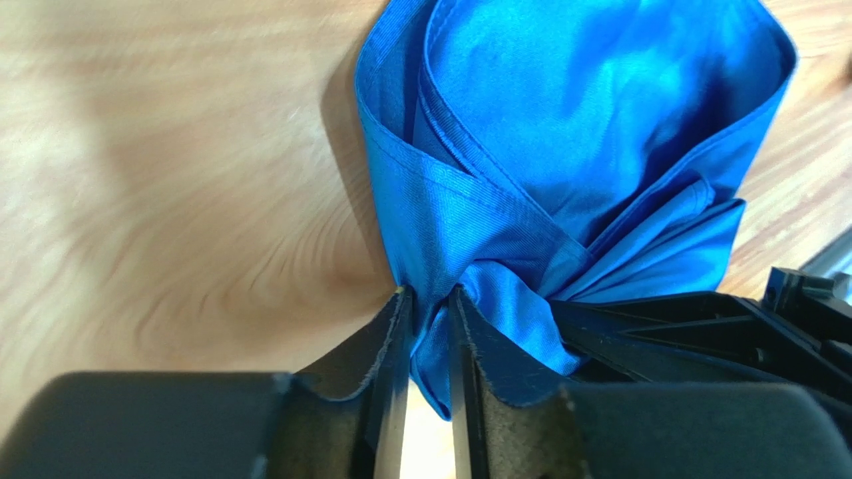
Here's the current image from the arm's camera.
Figure out whether the royal-blue shiny cloth napkin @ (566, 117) lies left or right of the hand.
right
With 10 centimeters more along my pointing direction, would I still be short of the royal-blue shiny cloth napkin? Reply YES or NO.
NO
